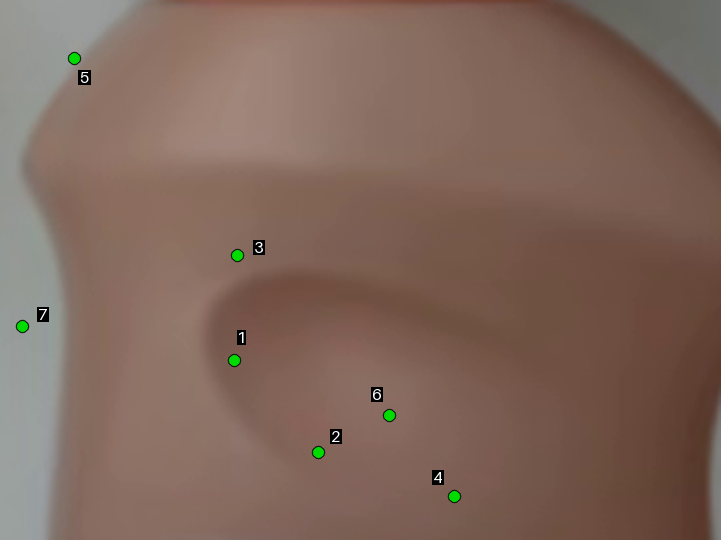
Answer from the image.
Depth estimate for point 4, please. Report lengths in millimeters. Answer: 91
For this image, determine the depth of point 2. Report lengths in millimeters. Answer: 91
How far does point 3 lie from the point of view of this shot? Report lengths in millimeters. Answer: 90
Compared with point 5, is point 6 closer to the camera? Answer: Yes.
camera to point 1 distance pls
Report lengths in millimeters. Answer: 91
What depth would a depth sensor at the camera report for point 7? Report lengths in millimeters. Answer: 291
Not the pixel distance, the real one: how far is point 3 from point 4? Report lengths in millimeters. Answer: 19
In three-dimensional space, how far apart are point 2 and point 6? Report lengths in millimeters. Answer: 5
